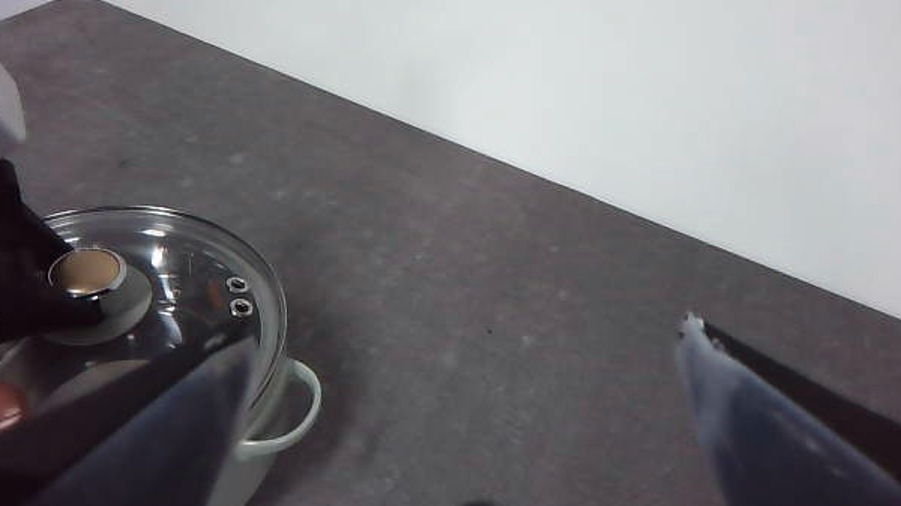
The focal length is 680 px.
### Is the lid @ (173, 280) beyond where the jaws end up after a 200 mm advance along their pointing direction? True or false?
True.

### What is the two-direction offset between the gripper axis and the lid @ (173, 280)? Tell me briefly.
Move the gripper 22.0 cm left and 16.5 cm down.

